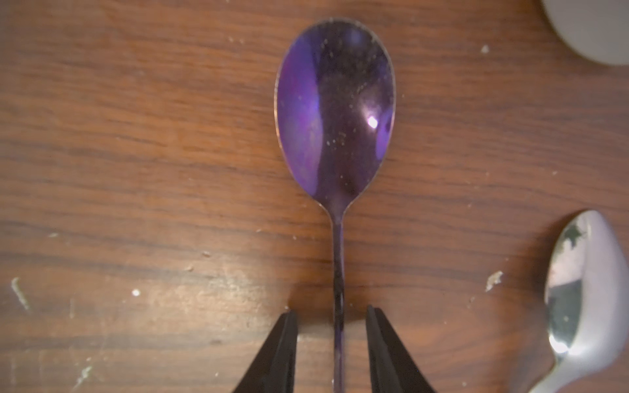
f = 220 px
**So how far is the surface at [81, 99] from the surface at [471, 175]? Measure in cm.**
About 14.9 cm.

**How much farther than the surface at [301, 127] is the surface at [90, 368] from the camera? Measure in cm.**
About 2.5 cm.

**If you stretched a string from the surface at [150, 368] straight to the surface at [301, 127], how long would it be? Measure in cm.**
About 12.3 cm.

